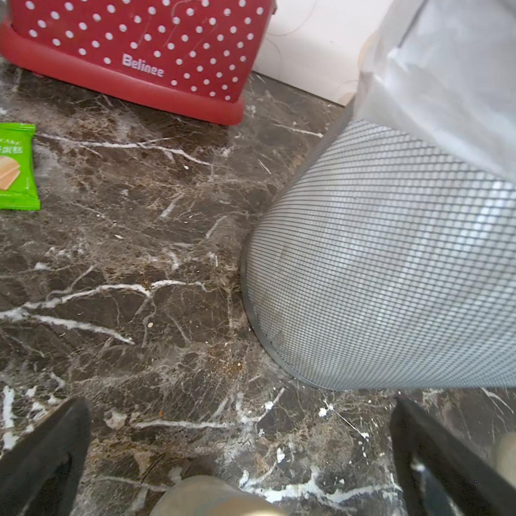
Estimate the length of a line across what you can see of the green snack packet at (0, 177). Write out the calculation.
Real size ≈ 8.0 cm
Edges: (0, 123), (0, 209)
Apparent size = 209 - 123 = 86 px
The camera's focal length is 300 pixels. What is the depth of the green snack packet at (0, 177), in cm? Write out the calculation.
Distance from the camera = focal length * real size / apparent size = 300 * 8.0 / 86 = 27.9 cm
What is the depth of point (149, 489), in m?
0.230
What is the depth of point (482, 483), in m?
0.059
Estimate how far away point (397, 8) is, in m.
0.150
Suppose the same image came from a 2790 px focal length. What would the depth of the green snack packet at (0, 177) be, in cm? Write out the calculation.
Distance from the camera = focal length * real size / apparent size = 2790 * 8.0 / 86 = 259.5 cm
